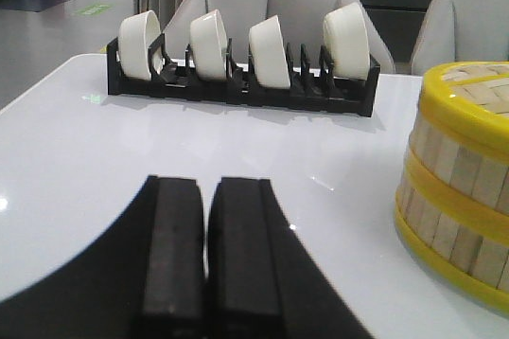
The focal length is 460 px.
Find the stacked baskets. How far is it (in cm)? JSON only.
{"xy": [461, 184], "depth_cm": 35.5}
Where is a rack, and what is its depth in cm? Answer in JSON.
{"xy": [244, 80], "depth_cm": 75.2}
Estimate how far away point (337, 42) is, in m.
0.68
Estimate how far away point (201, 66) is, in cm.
71.1
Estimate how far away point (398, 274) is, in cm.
38.3
